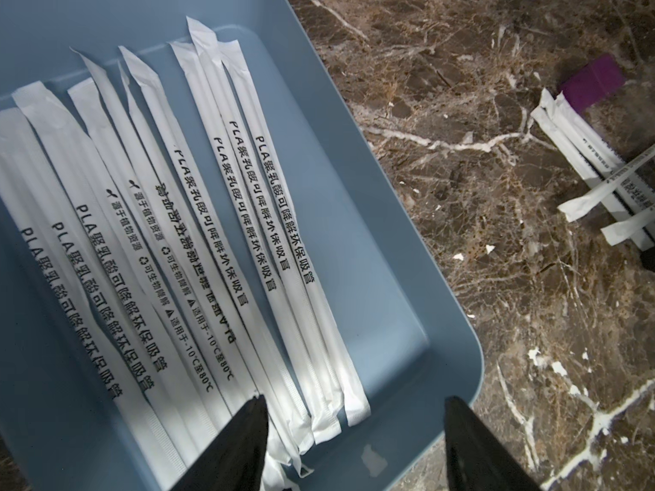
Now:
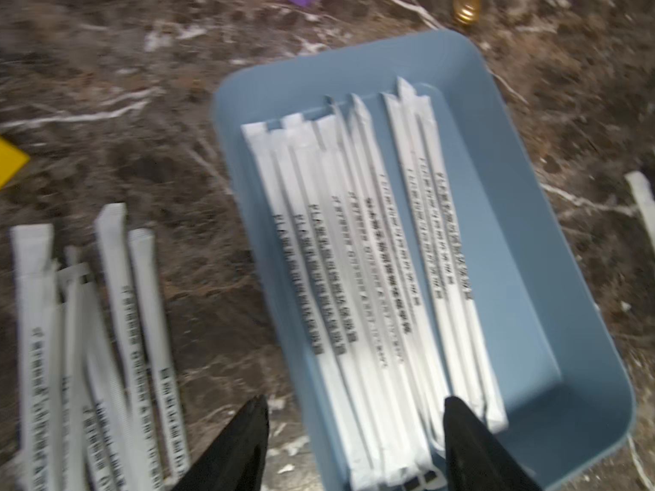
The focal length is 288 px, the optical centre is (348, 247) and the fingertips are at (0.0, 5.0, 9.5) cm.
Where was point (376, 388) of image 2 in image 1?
[202, 417]
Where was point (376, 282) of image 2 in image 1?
[184, 289]
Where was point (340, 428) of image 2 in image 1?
[159, 479]
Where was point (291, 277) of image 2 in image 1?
[62, 307]
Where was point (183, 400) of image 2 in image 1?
out of view
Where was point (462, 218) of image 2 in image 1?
[295, 187]
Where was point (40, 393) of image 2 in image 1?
out of view
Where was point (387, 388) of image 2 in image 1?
[215, 414]
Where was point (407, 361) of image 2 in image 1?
[236, 375]
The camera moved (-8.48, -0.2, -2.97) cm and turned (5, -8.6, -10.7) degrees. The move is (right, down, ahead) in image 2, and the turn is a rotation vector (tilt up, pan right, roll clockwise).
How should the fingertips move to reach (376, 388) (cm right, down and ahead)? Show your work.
Match in image 1: (202, 417)
Lens distortion: small
With the camera's turn undone = (202, 417) rotated by (-5, 8.6, 10.7) degrees = (217, 413)
Disparity in x = 217 - 376 = -159 px
Pixels from centre = 217 - 348 = -131 px
Depth = (focal length × move right - pixels from centre × move ahead) / disparity = (288 × (-8.48) - (-131) × (-2.97)) / (-159) = (-2442.24 - 389.07) / (-159) = -2831.31 / (-159) = 17.8 cm
Right of the camera ≈ 1.7 cm
Down from the camera ≈ 8.2 cm
Offset = (right, down, depth) - fingertips = (1.7, 8.2, 17.8) - (0.0, 5.0, 9.5) = (1.7, 3.2, 8.3) cm
Between the fingers? no
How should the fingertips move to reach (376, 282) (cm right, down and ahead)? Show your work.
Match in image 1: (184, 289)
Lens distortion: small
With the camera's turn undone = (184, 289) rotated by (-5, 8.6, 10.7) degrees = (229, 285)
Disparity in x = 229 - 376 = -147 px
Pixels from centre = 229 - 348 = -119 px
Depth = (focal length × move right - pixels from centre × move ahead) / disparity = (288 × (-8.48) - (-119) × (-2.97)) / (-147) = (-2442.24 - 353.43) / (-147) = -2795.67 / (-147) = 19.0 cm
Right of the camera = (x - centre x) × depth / focal length = (376 - 348) × 19.0 / 288 = 1.8 cm
Down from the camera = (y - centre y) × depth / focal length = (282 - 247) × 19.0 / 288 = 2.3 cm
Offset = (right, down, depth) - fingertips = (1.8, 2.3, 19.0) - (0.0, 5.0, 9.5) = (1.8, -2.7, 9.5) cm
Between the fingers? no
